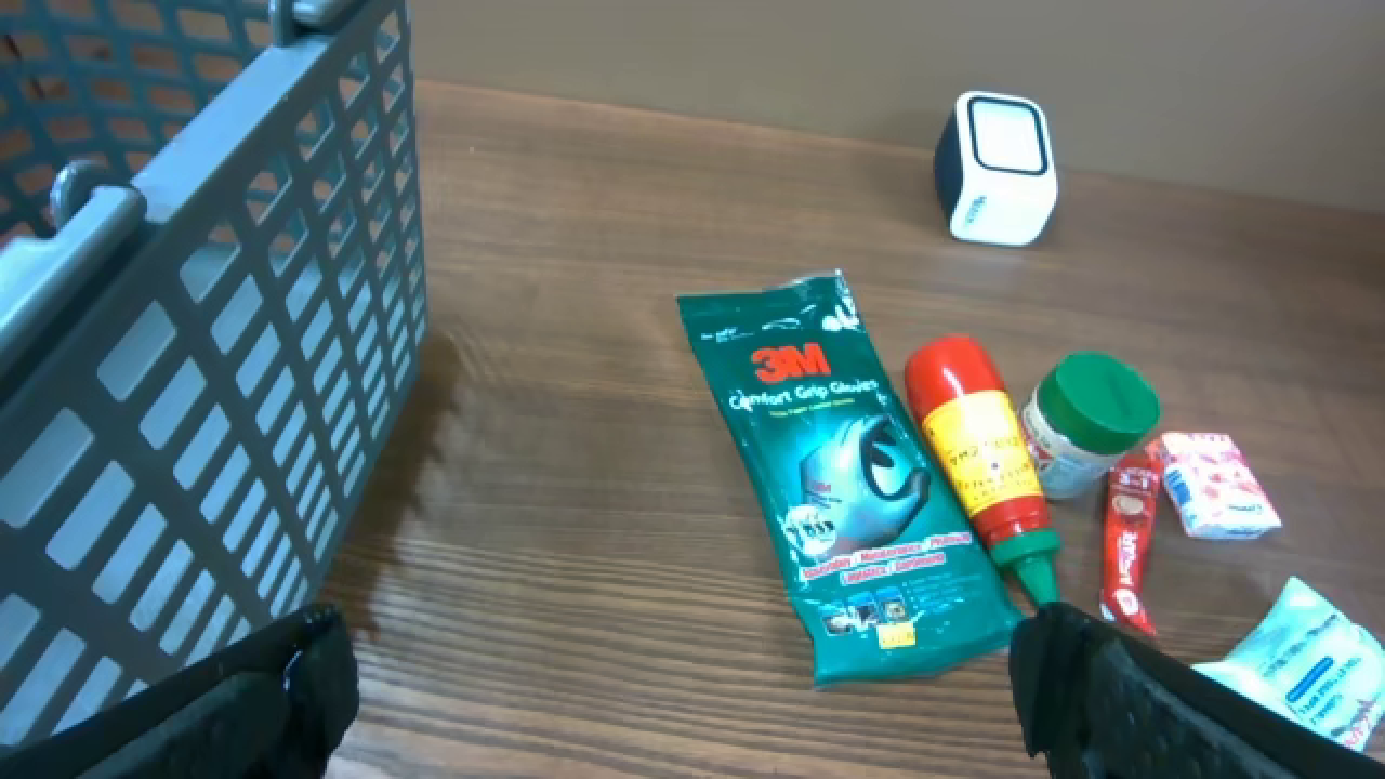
[request] If you set the green lid at [1098, 401] next to the pack at [892, 581] on a table, which would be smaller?
[reply] The green lid
[request] Someone wants to drag the pack at [892, 581] to the small red packet at [1132, 483]. Do they drag it right or left in the picture?
[reply] Right
[request] Identify the direction, left or right, in which the green lid at [1098, 401] must move to be horizontally centred in the picture.
[reply] Left
[request] In the picture, does the path from the pack at [892, 581] to the green lid at [1098, 401] go down or up?
[reply] Up
